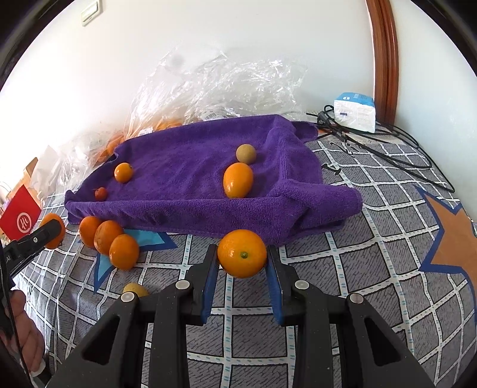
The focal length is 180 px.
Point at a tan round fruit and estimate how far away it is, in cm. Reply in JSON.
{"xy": [246, 154], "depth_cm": 22.4}
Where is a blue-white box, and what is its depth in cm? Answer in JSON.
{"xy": [355, 112], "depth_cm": 27.4}
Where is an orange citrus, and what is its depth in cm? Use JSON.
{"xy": [123, 172], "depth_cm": 24.8}
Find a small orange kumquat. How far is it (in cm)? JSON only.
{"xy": [242, 253], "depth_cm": 9.9}
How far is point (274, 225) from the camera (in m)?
0.138
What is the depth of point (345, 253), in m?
0.127
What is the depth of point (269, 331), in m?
0.101
